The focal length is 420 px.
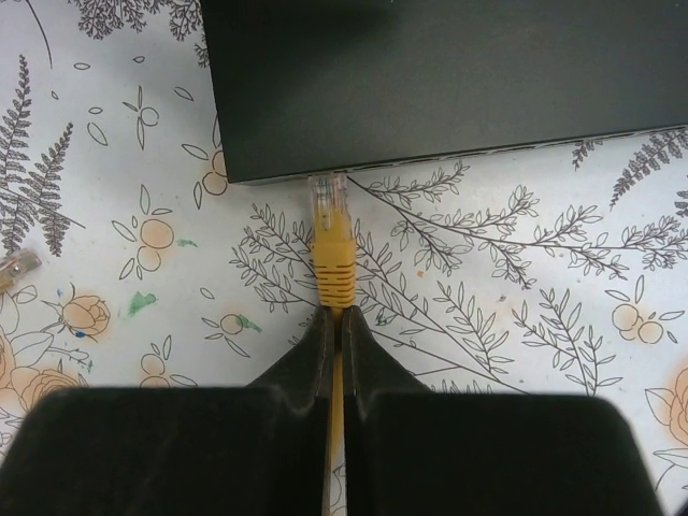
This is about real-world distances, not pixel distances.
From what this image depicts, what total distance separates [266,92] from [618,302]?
0.444ft

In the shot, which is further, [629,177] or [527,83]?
[629,177]

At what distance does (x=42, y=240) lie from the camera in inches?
6.24

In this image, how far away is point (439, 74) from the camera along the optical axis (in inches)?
4.57

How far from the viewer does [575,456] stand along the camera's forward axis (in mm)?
31

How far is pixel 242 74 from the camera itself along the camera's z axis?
4.65 inches

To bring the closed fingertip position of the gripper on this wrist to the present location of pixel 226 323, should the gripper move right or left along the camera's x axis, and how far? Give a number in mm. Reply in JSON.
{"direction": "left", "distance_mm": 43}

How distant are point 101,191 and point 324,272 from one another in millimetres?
90

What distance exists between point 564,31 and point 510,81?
0.73 inches

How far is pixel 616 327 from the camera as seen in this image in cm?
14.6

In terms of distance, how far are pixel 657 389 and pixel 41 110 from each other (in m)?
0.243

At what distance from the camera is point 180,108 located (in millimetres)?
147

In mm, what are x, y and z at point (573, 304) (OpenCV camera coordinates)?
(80, 15, 147)

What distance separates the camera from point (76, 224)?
156mm

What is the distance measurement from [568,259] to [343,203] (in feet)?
0.263

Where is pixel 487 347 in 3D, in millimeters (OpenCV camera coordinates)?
(51, 30, 151)

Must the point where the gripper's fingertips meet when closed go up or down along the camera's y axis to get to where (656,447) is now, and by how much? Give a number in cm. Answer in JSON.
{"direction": "down", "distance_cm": 4.8}

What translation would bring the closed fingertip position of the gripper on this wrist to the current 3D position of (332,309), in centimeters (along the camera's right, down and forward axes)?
(-0.2, -0.4, -1.0)

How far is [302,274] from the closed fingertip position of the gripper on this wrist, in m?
0.020

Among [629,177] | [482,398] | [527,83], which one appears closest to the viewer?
[482,398]

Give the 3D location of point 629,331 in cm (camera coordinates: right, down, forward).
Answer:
(10.0, 2.4, 14.6)

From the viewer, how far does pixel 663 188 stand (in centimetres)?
13.8

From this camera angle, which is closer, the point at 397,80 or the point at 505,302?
the point at 397,80

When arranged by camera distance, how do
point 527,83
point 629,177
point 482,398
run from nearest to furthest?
point 482,398, point 527,83, point 629,177

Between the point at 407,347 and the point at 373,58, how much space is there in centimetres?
9.6

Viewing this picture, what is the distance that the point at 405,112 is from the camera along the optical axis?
11.8 cm

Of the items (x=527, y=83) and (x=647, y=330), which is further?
(x=647, y=330)
